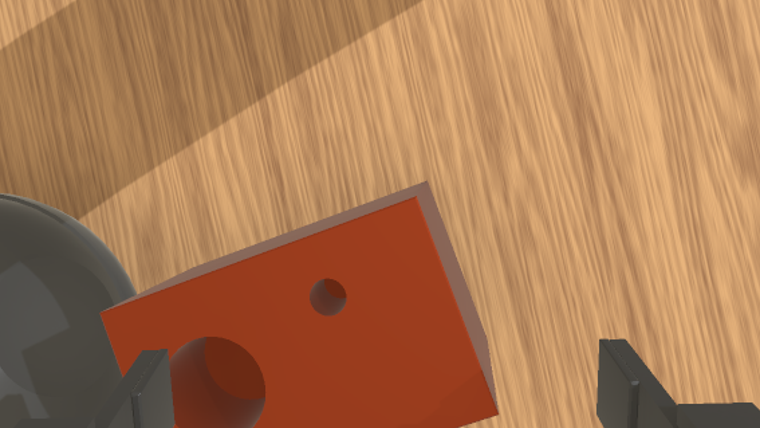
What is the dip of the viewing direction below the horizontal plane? 81 deg
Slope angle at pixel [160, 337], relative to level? 0 deg
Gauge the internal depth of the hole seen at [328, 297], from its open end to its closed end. 2.2 cm
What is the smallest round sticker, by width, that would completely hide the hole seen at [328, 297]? 1.1 cm
